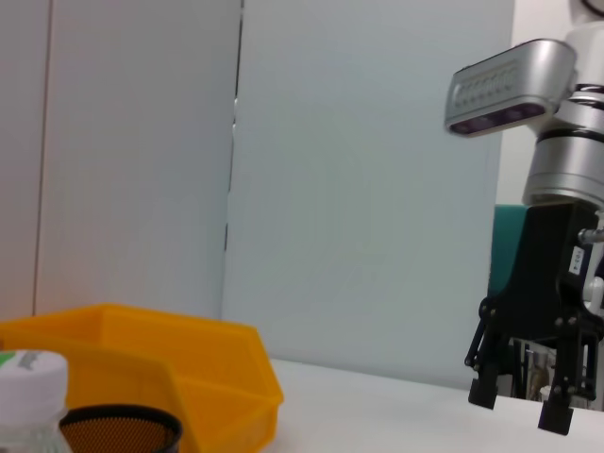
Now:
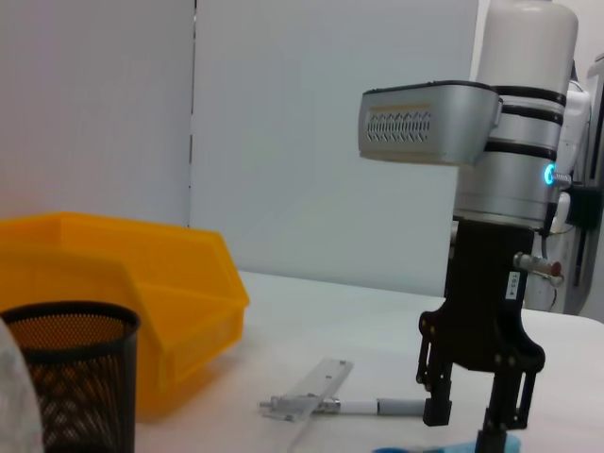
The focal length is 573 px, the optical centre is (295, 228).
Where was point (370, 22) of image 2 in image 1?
[399, 121]
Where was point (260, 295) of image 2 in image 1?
[292, 387]
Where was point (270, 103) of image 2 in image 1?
[303, 195]
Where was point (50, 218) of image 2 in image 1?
[93, 311]
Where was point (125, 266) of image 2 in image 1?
[166, 367]
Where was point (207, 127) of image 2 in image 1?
[242, 217]
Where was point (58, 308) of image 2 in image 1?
[102, 411]
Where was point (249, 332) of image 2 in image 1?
[282, 429]
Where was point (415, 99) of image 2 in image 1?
moved
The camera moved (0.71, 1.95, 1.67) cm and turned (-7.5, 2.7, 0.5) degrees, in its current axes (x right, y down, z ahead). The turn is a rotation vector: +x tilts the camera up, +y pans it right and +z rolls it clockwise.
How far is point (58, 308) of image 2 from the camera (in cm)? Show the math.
In image 1: (102, 411)
Lens distortion: small
Corrected for the turn = (102, 411) rotated by (7.5, -2.7, -0.5) degrees = (80, 335)
Parallax in y = 335 − 308 = 27 px
Pixels from centre = 335 − 228 = 107 px
Depth = (focal length × move down − pixels from centre × move ahead) / parallax = (573 × 1.95 − 107 × 1.67) / 27 = (1117.35 − 178.69) / 27 = 938.66 / 27 = 34.8 cm
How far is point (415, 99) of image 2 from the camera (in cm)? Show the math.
In image 1: it moved, so can't triangulate
Estimated depth ≈ 30.3 cm
